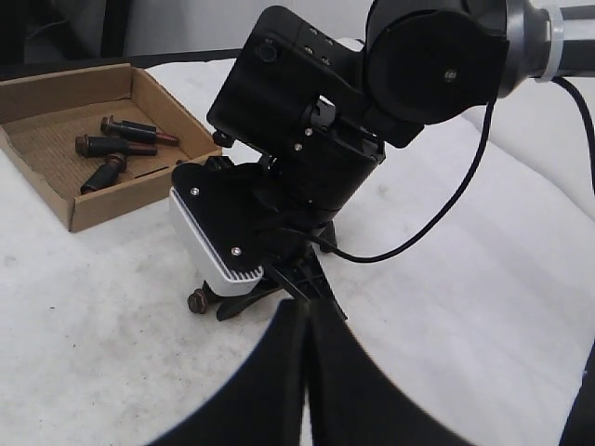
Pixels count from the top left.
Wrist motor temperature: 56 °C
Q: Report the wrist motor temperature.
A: The wrist motor temperature is 56 °C.
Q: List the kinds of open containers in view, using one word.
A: Box
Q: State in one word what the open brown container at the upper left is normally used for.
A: Storage
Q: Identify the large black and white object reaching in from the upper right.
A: It is a robot arm.
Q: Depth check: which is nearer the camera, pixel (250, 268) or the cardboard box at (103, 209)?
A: Pixel (250, 268).
